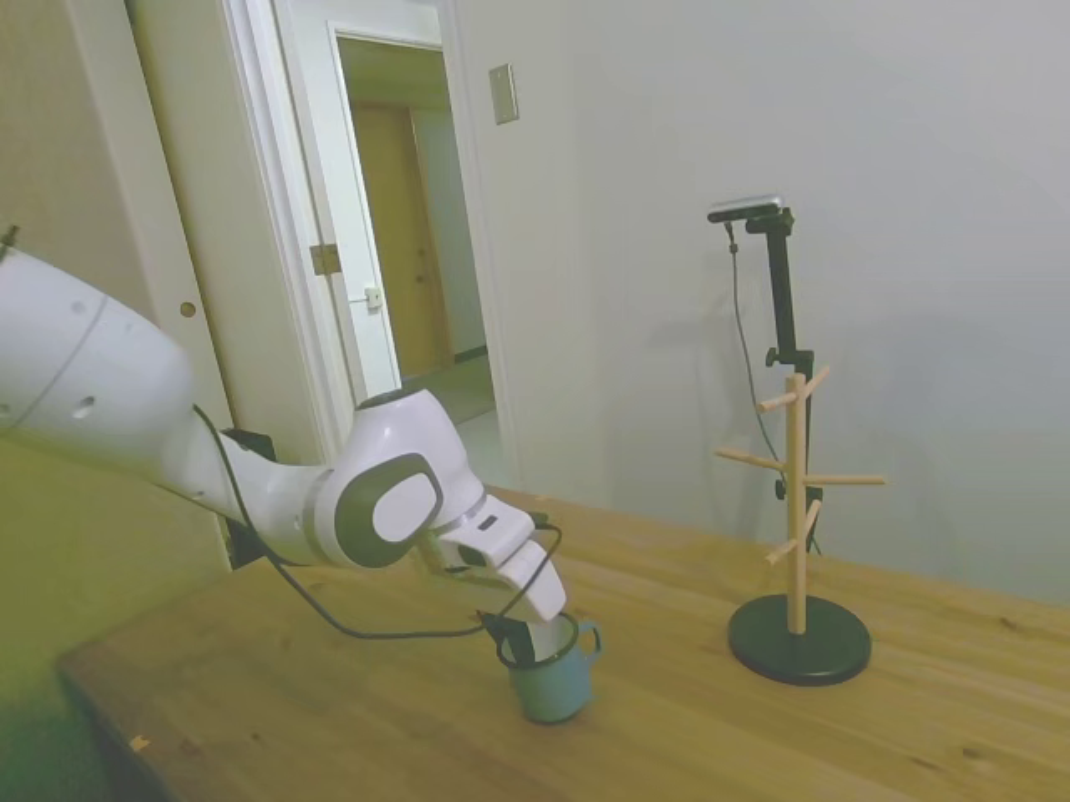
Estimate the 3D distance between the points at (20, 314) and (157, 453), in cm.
12.3
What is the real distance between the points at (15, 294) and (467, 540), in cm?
38.8
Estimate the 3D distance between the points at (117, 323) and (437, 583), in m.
0.434
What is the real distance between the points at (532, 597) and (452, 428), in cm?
17.7
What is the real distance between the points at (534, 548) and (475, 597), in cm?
10.7
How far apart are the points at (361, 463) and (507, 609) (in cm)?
21.7
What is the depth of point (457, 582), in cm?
69.8
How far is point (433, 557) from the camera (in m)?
0.645
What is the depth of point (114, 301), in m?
0.429
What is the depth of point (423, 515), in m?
0.575
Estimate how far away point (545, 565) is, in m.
0.628
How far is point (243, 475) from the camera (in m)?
0.586
